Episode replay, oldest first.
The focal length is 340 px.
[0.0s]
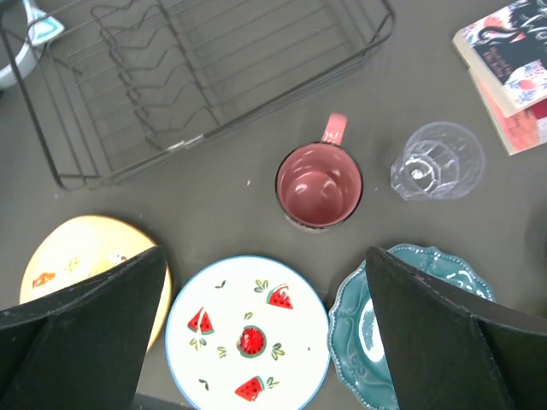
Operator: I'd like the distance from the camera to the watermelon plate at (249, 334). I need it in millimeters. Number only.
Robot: 423
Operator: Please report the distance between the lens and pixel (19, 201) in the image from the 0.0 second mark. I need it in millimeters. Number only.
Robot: 474
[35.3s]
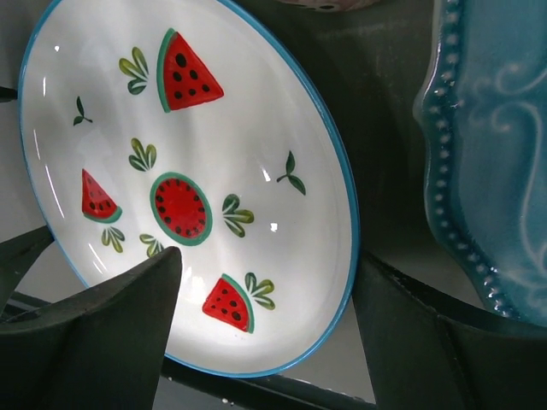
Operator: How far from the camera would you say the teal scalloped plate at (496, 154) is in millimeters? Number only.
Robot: 97
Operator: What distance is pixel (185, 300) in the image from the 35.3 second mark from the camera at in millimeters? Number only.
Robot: 200
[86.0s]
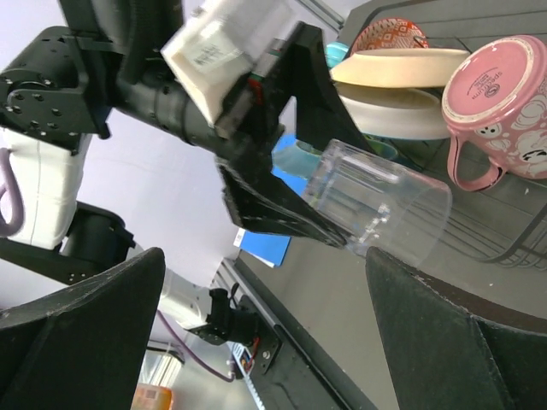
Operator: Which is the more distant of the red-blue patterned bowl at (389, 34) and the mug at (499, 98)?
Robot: red-blue patterned bowl
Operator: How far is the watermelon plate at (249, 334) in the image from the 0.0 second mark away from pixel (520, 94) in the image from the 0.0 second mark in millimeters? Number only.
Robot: 446
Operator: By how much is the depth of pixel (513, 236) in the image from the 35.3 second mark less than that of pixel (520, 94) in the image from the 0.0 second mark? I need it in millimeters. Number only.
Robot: 300
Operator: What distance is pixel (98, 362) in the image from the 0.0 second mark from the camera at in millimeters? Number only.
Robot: 91
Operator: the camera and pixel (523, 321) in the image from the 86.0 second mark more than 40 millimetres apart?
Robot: Yes.
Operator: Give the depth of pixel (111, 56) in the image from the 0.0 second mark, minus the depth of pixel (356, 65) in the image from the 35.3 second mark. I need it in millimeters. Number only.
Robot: 366
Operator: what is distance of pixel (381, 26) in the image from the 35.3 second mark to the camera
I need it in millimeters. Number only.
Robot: 112
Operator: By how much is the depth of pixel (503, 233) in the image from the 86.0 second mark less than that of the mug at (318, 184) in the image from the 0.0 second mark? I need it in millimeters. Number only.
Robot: 75
